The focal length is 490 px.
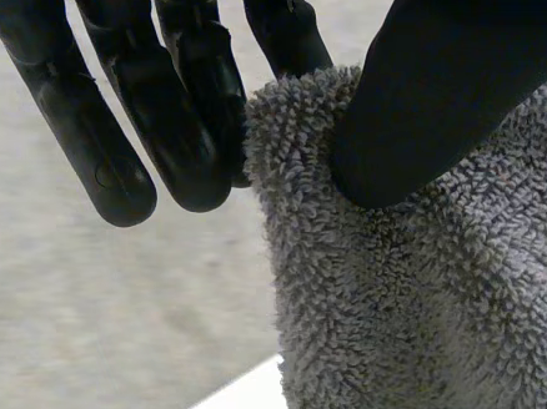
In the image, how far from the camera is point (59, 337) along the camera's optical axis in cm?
56.7

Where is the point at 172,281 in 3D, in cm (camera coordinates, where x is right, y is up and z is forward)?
(-13.1, -10.0, 63.1)

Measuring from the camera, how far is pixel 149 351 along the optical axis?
60.9 centimetres

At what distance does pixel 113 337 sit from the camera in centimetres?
59.2

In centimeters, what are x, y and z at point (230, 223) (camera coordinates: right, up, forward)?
(-6.0, -2.7, 67.3)

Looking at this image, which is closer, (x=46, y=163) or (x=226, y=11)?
(x=46, y=163)

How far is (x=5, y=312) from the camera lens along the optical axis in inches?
21.51

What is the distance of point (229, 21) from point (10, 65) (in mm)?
299

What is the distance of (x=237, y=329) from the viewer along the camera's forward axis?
0.660 metres

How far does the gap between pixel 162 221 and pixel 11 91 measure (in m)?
0.239

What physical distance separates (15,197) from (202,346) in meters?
0.296

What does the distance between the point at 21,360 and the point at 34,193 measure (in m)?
0.195

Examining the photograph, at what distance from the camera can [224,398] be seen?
1.985ft

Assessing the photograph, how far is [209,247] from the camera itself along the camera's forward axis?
65.7cm

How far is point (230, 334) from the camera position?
65.5 cm

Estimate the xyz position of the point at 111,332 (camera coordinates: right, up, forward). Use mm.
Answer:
(-199, -158, 592)

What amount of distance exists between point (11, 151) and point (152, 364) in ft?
1.022

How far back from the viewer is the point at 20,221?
56.5cm

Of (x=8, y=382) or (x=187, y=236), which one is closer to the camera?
(x=8, y=382)

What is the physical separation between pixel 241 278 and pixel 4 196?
0.313 m

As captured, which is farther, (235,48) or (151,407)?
(235,48)
